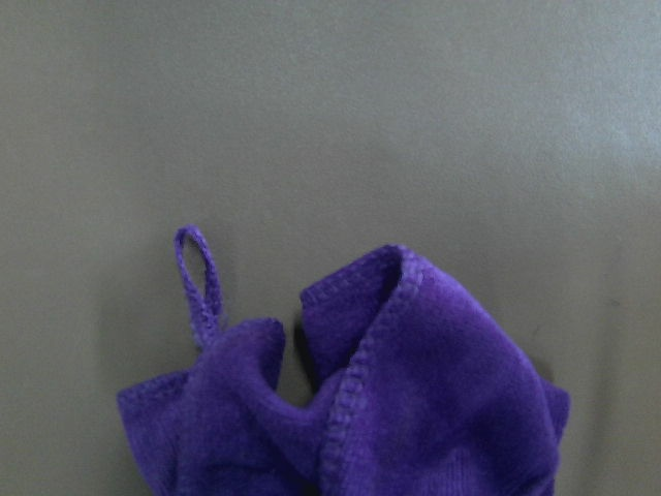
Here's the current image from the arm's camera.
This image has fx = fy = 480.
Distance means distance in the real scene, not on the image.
**For the log: distance between the spot at (22,191) and the spot at (544,186)? Round it.**
approx. 7 inches

**hey which is further back, the spot at (544,186) or the spot at (244,371)**
the spot at (544,186)

**I want to know how far the spot at (31,374) is from the spot at (17,49). Round it.**
approx. 4 inches

**What's the range from the camera to the spot at (17,49)? Round it.**
approx. 6 inches

**distance from camera to the spot at (22,191)? Round it.**
approx. 6 inches

